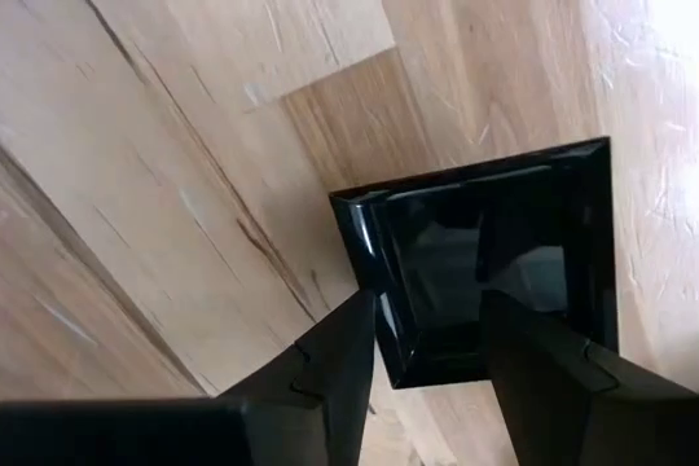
> From the tips of the fingers, how far forward along the approach axis is the square black plate at (491, 259)? Answer in cm.
1.4 centimeters
> To get my fingers lined up with the square black plate at (491, 259), which way and how far do I move sideways? Answer in cm.
1.8 centimeters to the right
